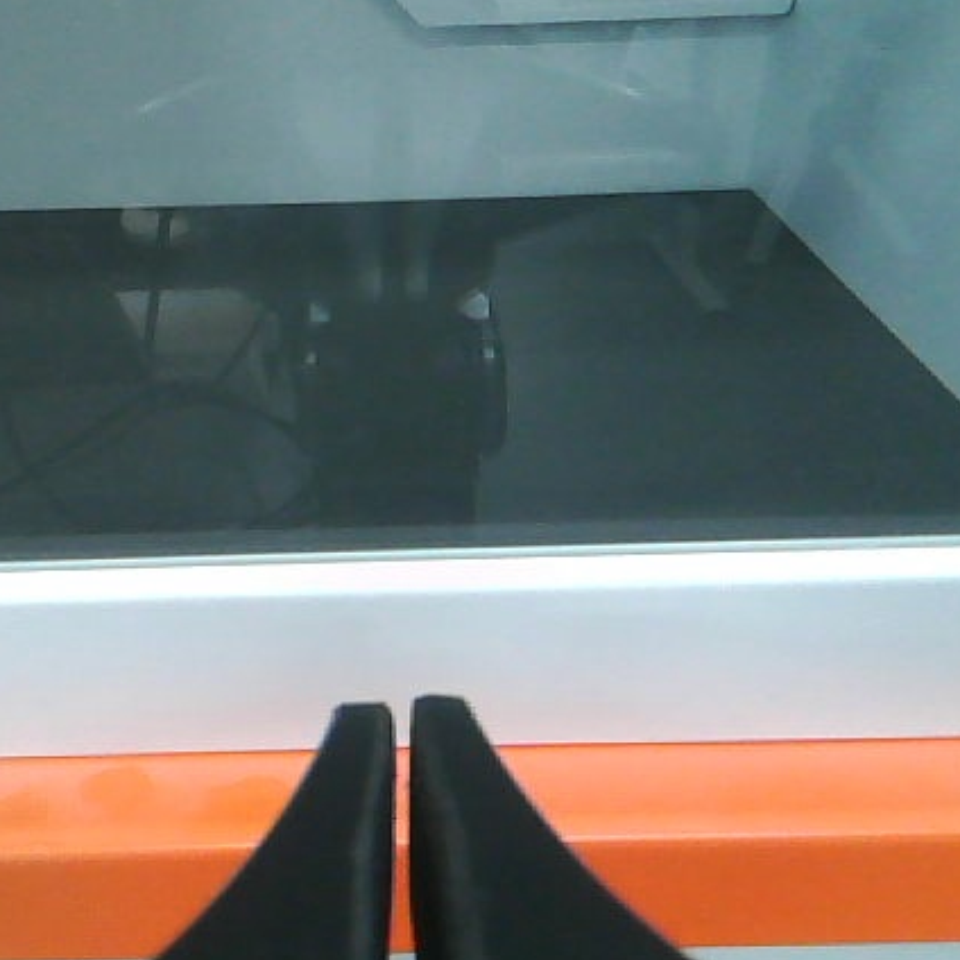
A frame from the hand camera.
How much farther forward along the tool axis is the orange bar at column 902, row 838 than the fingertips? Use cm.
Answer: 4.3 centimetres
how far should the hand go to the side and up or down to be in front of the orange bar at column 902, row 838
Use cm.
Answer: Right: 7.9 centimetres / down: 4.1 centimetres
